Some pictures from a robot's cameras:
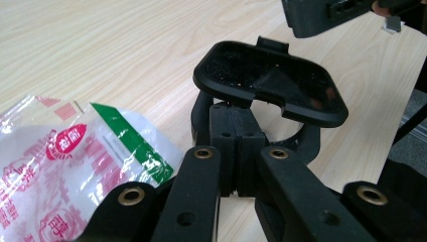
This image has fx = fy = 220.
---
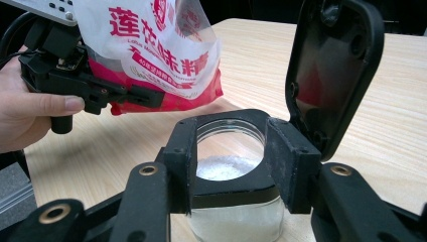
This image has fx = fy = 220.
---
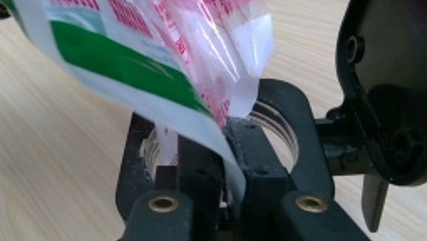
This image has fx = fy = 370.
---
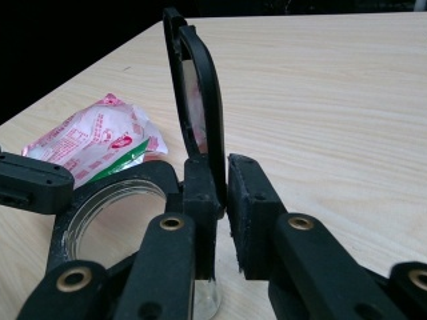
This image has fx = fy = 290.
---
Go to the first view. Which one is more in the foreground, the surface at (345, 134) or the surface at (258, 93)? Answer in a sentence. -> It looks like the surface at (258, 93) is nearer.
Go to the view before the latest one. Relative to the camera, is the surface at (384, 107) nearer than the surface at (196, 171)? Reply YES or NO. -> NO
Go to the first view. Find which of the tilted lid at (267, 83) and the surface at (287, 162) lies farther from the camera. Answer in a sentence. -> The tilted lid at (267, 83) is further.
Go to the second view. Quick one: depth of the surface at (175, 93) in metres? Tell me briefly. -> About 0.237 m.
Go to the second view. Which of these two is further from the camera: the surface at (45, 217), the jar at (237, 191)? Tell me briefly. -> Looks like the jar at (237, 191).
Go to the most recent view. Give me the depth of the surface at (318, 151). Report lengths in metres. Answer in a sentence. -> The depth is 0.266 m.
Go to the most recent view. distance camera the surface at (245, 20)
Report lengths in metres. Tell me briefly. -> About 0.540 m.
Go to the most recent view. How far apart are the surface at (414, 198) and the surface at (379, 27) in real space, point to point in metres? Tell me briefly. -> 0.294 m
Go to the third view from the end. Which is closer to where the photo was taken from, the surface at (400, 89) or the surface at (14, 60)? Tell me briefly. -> The surface at (14, 60), I think.
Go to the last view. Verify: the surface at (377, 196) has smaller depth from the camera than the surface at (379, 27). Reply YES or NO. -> YES
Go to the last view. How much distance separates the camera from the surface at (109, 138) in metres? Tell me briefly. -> Roughly 0.276 m.
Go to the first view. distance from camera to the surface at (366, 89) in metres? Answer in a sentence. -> That's 0.267 m.
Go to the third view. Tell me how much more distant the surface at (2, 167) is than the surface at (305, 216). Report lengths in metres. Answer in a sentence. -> The surface at (2, 167) is 0.177 m farther back.
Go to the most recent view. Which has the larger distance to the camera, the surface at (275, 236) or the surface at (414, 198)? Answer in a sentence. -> The surface at (414, 198) is more distant.
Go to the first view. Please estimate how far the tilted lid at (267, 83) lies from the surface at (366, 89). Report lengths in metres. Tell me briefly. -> Somewhere around 0.207 m.
